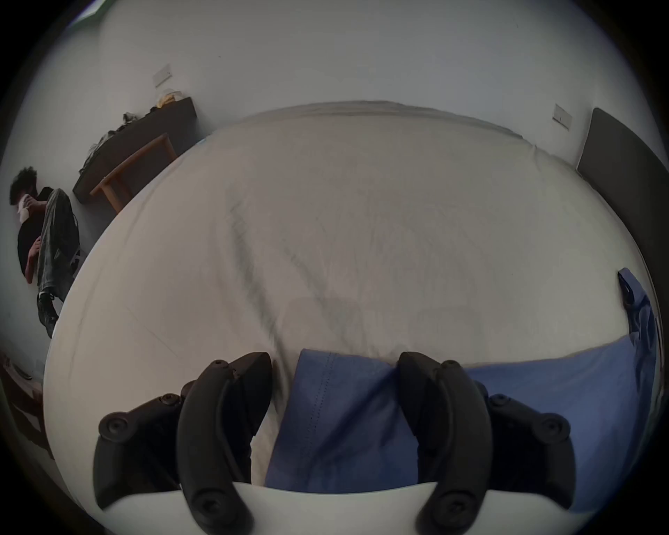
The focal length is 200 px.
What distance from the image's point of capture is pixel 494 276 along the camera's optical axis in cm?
12.9

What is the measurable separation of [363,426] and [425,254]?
128 millimetres

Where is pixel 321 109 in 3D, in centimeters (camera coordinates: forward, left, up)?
(54.9, 4.7, 55.6)

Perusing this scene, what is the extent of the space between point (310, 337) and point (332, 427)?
0.181 ft

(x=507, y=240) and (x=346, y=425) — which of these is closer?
(x=346, y=425)

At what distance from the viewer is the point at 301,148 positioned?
11.84 inches

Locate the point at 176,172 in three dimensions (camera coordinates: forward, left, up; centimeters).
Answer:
(35.7, 40.3, 24.3)

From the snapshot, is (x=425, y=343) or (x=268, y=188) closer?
(x=425, y=343)

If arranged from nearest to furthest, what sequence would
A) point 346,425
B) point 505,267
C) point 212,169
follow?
point 346,425 → point 505,267 → point 212,169

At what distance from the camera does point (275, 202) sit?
202 millimetres

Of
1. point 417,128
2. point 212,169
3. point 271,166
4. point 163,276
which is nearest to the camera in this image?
point 163,276

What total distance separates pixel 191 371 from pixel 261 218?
150 millimetres

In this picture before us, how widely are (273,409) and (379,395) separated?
64 millimetres

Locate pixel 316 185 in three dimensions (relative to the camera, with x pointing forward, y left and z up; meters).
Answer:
(0.216, 0.021, 0.096)

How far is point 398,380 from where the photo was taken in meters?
0.104

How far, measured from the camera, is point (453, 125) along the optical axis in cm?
43.3

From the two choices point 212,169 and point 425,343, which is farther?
point 212,169

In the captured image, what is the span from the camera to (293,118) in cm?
49.4

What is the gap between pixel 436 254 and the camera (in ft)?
0.478

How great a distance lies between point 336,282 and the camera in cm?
13.7

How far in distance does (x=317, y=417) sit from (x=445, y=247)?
15.5cm

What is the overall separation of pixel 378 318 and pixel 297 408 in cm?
7.3

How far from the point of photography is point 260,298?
0.436 feet
